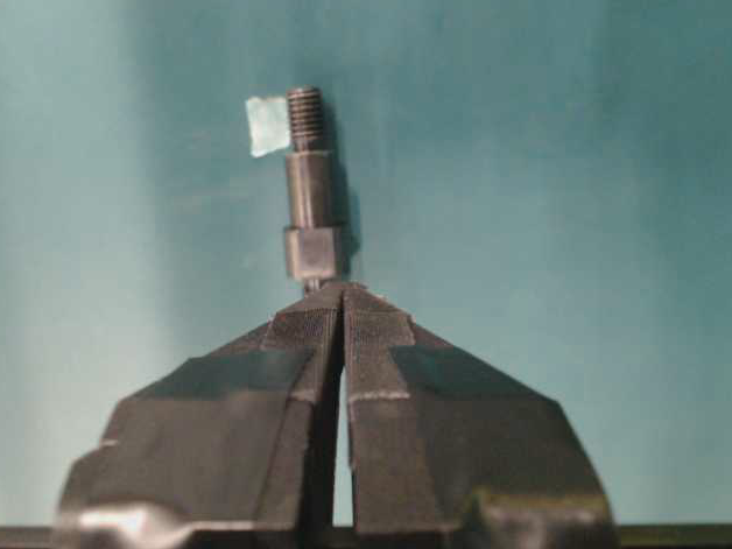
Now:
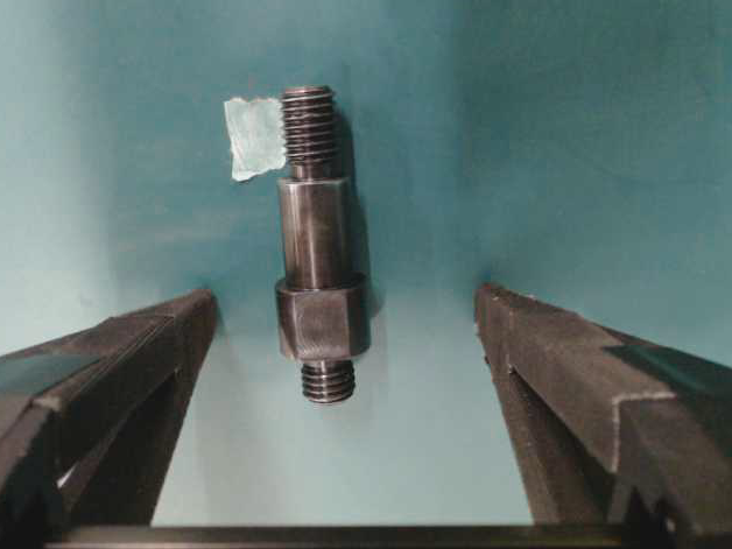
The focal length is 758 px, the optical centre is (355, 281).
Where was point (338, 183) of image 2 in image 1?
[326, 153]
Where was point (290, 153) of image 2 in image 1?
[292, 133]
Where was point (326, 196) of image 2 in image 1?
[318, 162]
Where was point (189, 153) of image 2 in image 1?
[221, 136]
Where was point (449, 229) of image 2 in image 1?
[405, 188]
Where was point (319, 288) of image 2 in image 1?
[314, 227]
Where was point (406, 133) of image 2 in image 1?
[372, 120]
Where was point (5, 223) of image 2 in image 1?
[91, 188]
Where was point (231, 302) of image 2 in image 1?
[251, 244]
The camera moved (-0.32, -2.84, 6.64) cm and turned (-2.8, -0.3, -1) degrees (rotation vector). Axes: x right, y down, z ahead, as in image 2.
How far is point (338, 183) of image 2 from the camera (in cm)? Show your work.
Same point in image 1: (326, 153)
Lens distortion: small
Without the rotation = (326, 153) rotated by (2.8, 0.3, 1) degrees = (332, 114)
Shift in y = 114 - 183 = -69 px
Pixels from centre = 114 - 281 = -167 px
Depth = (focal length * move down - pixels from centre * move ahead) / shift = (758 * (-2.84) - (-167) * 6.64) / (-69) = (-2152.72 - (-1108.88)) / (-69) = -1043.84 / (-69) = 15.1 cm
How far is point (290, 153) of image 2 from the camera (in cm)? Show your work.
Same point in image 1: (292, 133)
Lens distortion: small
Without the rotation = (292, 133) rotated by (2.8, 0.3, 1) degrees = (298, 93)
Shift in y = 93 - 153 = -60 px
Pixels from centre = 93 - 281 = -188 px
Depth = (focal length * move down - pixels from centre * move ahead) / shift = (758 * (-2.84) - (-188) * 6.64) / (-60) = (-2152.72 - (-1248.32)) / (-60) = -904.4 / (-60) = 15.1 cm
